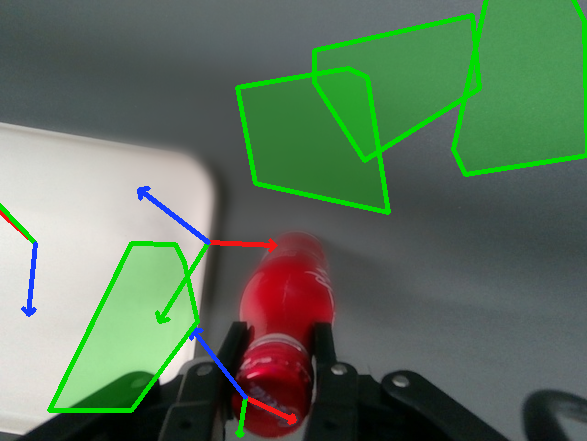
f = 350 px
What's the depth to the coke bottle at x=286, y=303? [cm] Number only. 15.6
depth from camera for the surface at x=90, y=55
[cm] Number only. 27.8
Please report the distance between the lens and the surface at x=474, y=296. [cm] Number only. 29.5
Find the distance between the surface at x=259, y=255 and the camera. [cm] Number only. 29.5
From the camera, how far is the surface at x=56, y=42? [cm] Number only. 27.7
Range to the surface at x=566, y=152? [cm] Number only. 27.9
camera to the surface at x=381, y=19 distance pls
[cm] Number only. 27.0
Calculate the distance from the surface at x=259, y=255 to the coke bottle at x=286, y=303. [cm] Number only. 14.2
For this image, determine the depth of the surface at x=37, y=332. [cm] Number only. 30.8
